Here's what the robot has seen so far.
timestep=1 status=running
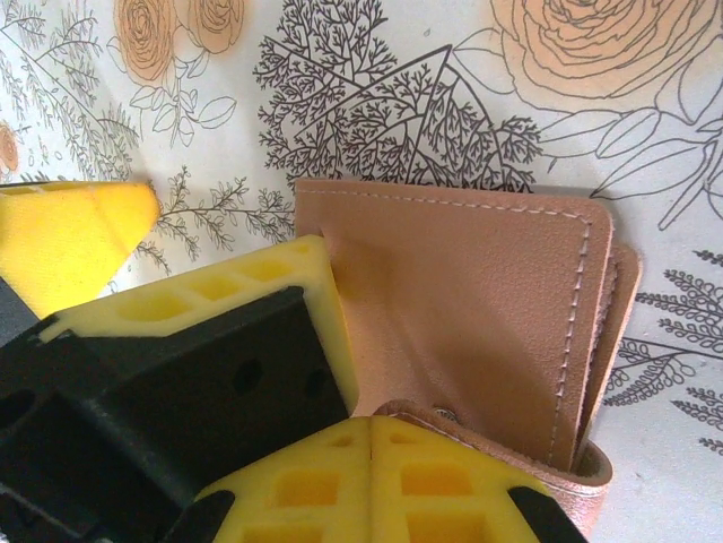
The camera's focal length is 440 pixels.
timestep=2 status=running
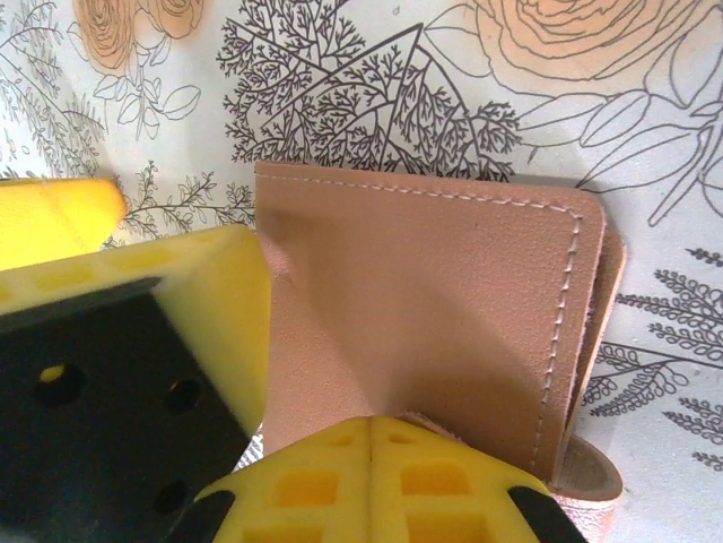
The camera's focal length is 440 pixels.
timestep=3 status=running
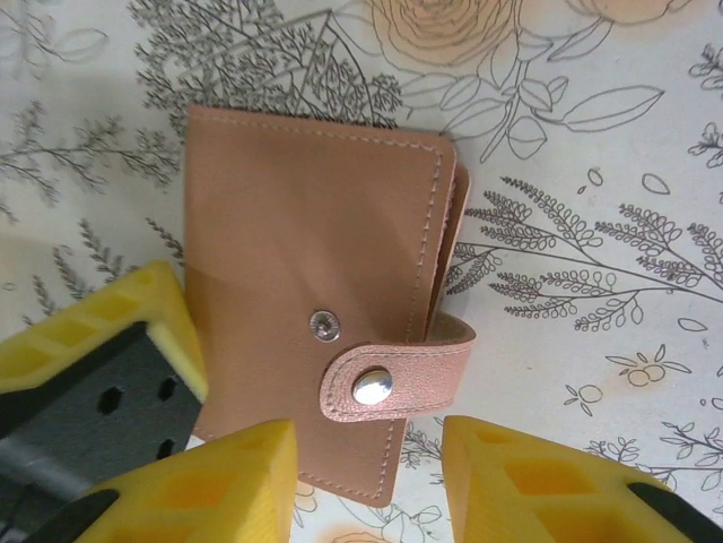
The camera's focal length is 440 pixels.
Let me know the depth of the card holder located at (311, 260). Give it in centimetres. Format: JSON {"answer_cm": 11.9}
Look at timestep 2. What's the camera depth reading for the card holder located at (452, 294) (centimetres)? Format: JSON {"answer_cm": 8.3}
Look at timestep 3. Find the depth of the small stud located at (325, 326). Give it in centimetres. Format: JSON {"answer_cm": 12.2}
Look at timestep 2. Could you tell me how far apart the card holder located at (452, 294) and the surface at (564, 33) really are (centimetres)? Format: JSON {"answer_cm": 4.7}
